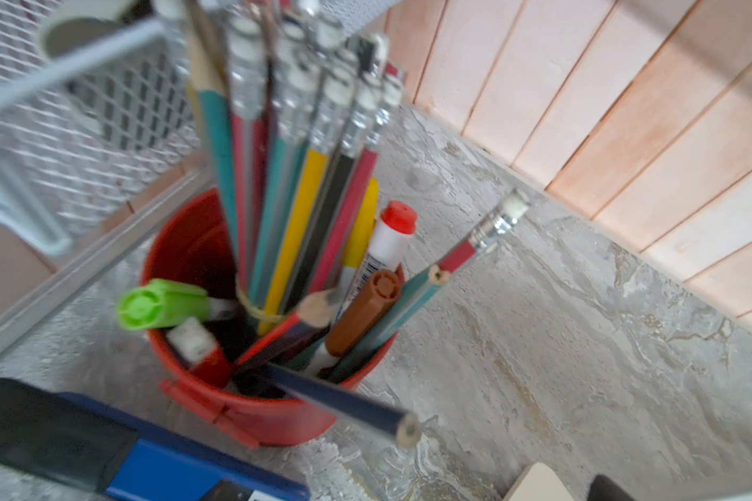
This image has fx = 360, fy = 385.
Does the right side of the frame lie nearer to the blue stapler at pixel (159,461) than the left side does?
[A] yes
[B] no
B
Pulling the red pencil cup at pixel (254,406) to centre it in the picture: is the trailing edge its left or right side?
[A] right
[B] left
B
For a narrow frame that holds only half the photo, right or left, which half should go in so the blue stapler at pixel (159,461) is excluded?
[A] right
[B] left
A
